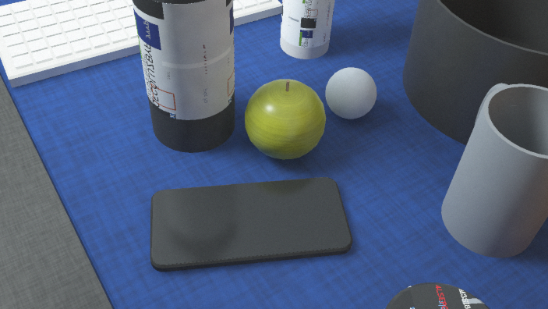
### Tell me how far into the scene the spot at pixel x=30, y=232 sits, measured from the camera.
Approx. 145.4 centimeters

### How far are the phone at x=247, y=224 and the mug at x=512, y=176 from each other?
Approx. 19.6 centimeters

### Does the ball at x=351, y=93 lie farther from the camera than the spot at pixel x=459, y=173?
Yes

